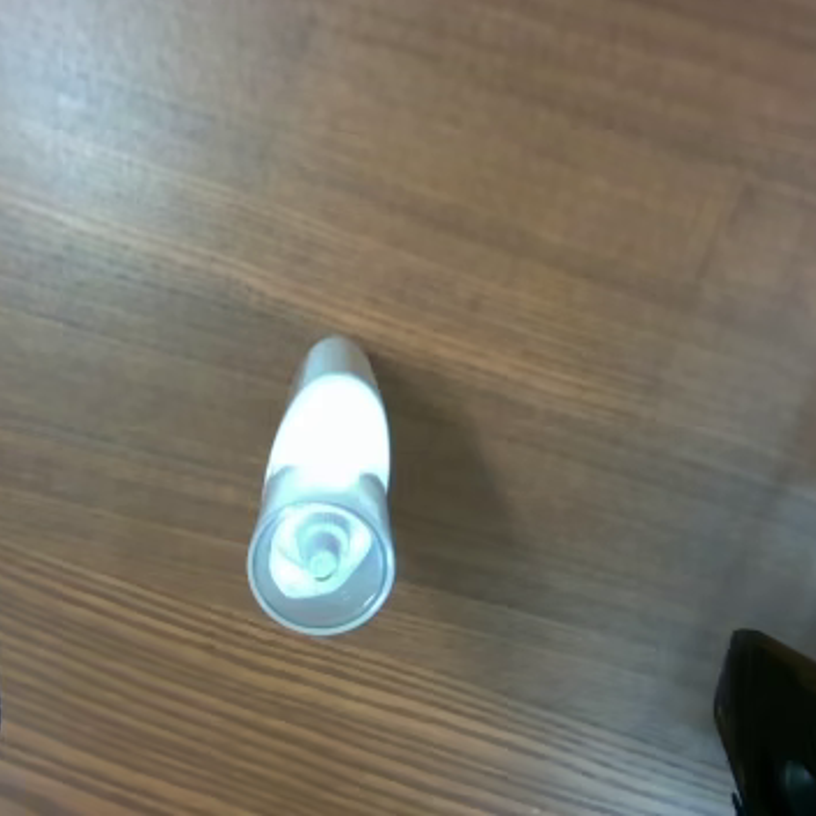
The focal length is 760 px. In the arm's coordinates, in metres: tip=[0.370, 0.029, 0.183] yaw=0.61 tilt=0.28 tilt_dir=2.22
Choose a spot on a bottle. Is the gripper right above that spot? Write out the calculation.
Bottle: pixel (321, 559)
Where the gripper would land: (360, 509)
Error right in the image: about -0.008 m
Error up in the image: about -0.010 m
Image right, in the arm's axes = (cos(yaw), sin(yaw)) = (cos(0.61), sin(0.61)) = (0.820, 0.573)
Image up, in the arm's axes = (-sin(yaw), cos(yaw)) = (-0.573, 0.820)
Move = error right * image right + error up * image up = -0.008 * (0.820, 0.573) + (-0.010) * (-0.573, 0.820) = (-0.001, -0.013) m
Target = tip + move = (0.370, 0.029) + (-0.001, -0.013) = (0.369, 0.016) m
Length of the move = sqrt((-0.001)^2 + (-0.013)^2) = 0.013 m
Lined up (within 0.02 m)? 0.013 < 0.02, so yes
